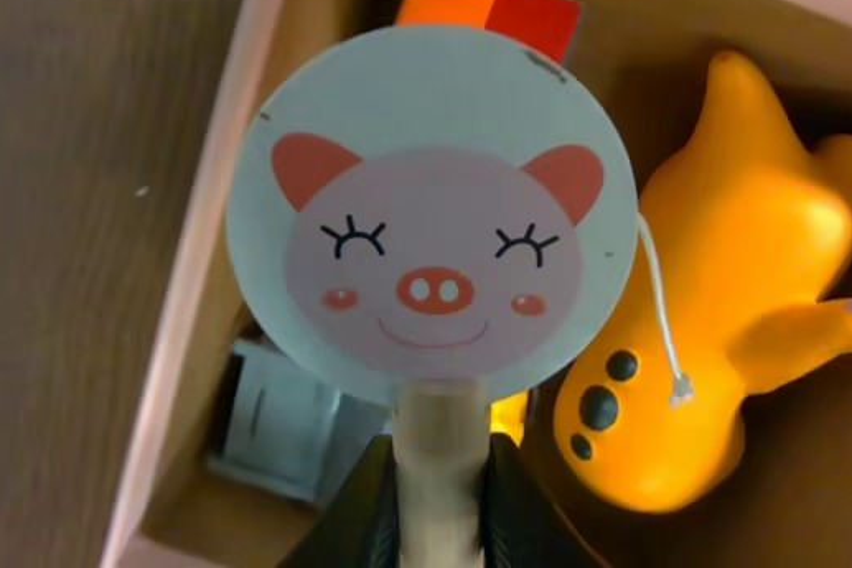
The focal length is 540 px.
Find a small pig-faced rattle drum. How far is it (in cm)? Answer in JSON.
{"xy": [435, 221], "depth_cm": 7.2}
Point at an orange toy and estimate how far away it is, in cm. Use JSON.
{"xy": [758, 206], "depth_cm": 15.0}
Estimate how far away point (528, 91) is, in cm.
6.9
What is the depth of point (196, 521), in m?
0.153
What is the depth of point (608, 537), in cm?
21.3
